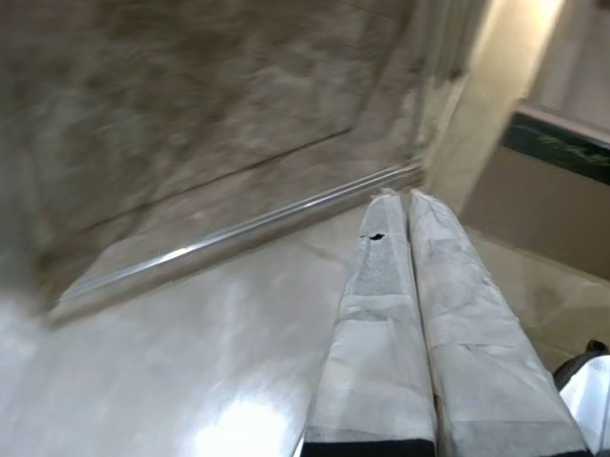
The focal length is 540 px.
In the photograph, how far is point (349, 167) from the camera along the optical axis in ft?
2.661

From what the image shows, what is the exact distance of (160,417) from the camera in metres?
0.768

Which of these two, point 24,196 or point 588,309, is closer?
point 588,309

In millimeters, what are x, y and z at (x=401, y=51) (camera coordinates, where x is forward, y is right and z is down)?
(883, 160, -292)

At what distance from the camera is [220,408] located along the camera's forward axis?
762 millimetres

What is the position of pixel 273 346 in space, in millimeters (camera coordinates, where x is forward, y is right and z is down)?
(778, -44, 170)

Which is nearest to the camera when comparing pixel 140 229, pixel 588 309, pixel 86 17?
pixel 588 309

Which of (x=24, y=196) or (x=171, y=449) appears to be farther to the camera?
(x=24, y=196)

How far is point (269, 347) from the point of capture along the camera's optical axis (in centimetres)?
77.8

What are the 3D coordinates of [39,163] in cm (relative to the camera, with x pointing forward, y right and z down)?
(89.1, -41.4, -10.2)

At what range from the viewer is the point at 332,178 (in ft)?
2.657

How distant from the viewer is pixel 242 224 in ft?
2.630

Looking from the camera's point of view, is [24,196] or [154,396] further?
[24,196]

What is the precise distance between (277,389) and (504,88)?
0.596m

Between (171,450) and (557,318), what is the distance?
0.573 meters

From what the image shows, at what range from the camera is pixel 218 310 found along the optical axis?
0.804m

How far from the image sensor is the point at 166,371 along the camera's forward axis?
78.6cm

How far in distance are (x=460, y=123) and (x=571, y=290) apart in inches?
12.25

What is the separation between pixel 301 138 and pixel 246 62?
0.555ft

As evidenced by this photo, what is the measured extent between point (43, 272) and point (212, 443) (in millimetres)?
342

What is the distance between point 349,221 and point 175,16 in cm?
47.2

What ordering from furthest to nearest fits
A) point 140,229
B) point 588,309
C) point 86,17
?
point 86,17, point 140,229, point 588,309

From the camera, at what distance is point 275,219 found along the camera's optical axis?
79.2cm
